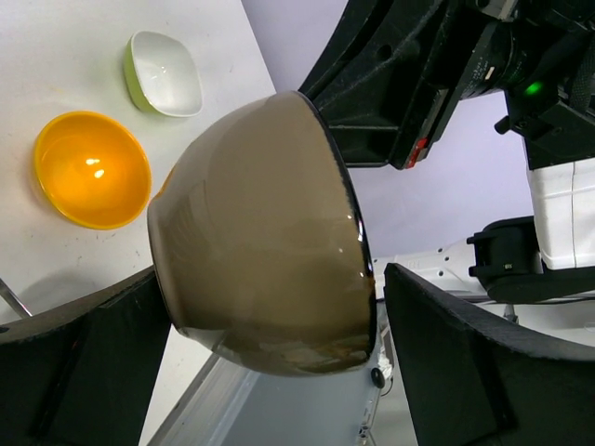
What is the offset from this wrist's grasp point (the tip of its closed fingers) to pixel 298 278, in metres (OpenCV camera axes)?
(0.007, -0.004, -0.056)

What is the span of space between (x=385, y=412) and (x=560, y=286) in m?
0.70

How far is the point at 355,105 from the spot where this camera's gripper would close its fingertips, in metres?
0.09

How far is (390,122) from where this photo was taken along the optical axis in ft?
0.65

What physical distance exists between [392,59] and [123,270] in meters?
0.36

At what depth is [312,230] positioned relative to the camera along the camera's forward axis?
0.09m

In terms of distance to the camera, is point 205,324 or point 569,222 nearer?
point 205,324

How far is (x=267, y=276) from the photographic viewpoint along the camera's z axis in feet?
0.31

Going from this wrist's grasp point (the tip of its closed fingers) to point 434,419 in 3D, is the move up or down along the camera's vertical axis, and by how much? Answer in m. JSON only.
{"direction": "down", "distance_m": 0.033}

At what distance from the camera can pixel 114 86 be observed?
0.43 meters

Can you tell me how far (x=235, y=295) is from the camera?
0.10 meters

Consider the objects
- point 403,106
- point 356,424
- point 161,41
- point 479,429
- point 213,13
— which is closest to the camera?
point 479,429

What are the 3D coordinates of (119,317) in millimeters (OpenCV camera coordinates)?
(-48, 25, 97)

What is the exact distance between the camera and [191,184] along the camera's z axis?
10.5 cm

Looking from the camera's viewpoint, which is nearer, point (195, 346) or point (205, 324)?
point (205, 324)

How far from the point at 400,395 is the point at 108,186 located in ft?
3.00

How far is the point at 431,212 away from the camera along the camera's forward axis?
2.632ft

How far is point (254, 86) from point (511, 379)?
691 millimetres

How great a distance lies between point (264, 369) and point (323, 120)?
0.257 ft

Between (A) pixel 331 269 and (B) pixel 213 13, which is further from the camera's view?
(B) pixel 213 13

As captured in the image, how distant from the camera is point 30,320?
0.08m

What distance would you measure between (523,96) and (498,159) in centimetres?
50.4

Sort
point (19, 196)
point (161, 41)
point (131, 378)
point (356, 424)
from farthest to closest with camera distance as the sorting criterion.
point (356, 424) → point (161, 41) → point (19, 196) → point (131, 378)

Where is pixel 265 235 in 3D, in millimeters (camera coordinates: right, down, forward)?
(-8, 3, 95)

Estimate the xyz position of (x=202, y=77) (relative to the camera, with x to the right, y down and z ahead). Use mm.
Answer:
(-145, -228, 559)

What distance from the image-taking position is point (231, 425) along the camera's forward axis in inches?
20.38

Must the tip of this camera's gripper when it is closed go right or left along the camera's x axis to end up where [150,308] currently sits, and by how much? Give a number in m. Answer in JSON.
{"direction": "left", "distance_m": 0.042}
